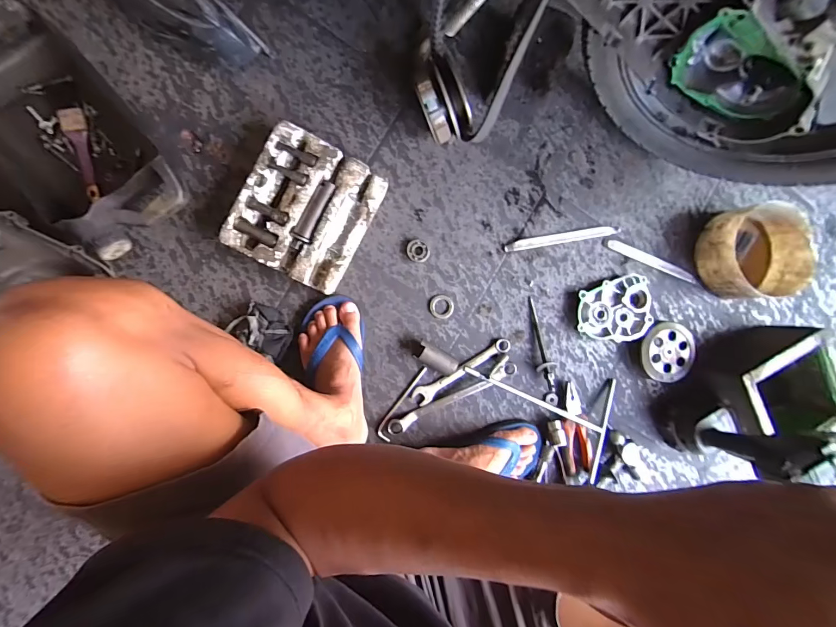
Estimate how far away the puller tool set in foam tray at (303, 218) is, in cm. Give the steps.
Edge pixels: (337, 148), (273, 269)
Physical size ≈ 22.3 cm
Apparent size = √((337 - 273)² + (269 - 148)²) = 137 px
Focal length ≈ 380 px
Depth = focal length · physical size / apparent size = 380 · 22.3 / 137 = 61.9 cm
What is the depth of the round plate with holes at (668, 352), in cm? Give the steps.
Edge pixels: (667, 321), (667, 383)
Physical size ≈ 11.9 cm
Apparent size = 383 - 321 = 62 px
Depth = focal length · physical size / apparent size = 380 · 11.9 / 62 = 72.9 cm
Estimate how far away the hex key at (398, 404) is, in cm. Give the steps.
Edge pixels: (422, 365), (383, 440)
Physical size ≈ 15.1 cm
Apparent size = √((422 - 383)² + (440 - 365)²) = 85 px
Depth = focal length · physical size / apparent size = 380 · 15.1 / 85 = 67.5 cm
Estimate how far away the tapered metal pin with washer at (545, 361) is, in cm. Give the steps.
Edge pixels: (530, 296), (545, 401)
Physical size ≈ 19.4 cm
Apparent size = √((545 - 530)² + (401 - 296)²) = 106 px
Depth = focal length · physical size / apparent size = 380 · 19.4 / 106 = 69.5 cm
